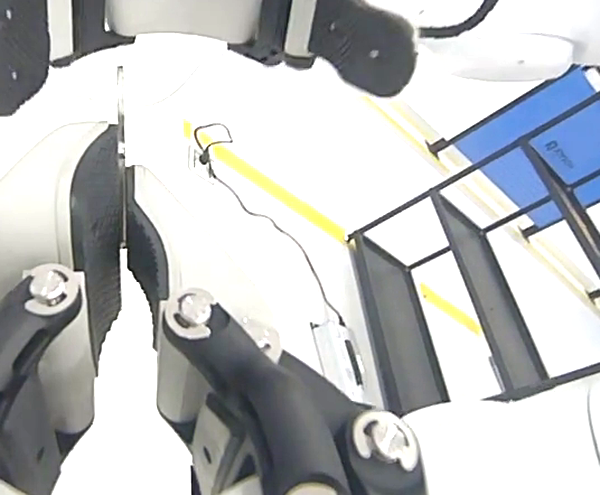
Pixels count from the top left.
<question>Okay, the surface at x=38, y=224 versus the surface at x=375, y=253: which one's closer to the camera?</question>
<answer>the surface at x=38, y=224</answer>
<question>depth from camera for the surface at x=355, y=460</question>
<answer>8 centimeters</answer>
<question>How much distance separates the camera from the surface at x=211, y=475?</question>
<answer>9 centimeters</answer>
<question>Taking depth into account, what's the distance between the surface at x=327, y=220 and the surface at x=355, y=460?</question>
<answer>225 centimeters</answer>
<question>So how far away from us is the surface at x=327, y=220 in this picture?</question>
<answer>233 centimeters</answer>
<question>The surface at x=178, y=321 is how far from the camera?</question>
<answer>9 centimeters</answer>
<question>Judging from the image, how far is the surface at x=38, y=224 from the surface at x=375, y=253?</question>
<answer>228 centimeters</answer>
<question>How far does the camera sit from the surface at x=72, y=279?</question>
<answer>8 centimeters</answer>
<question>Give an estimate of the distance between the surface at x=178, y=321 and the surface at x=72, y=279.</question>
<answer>2 centimeters</answer>
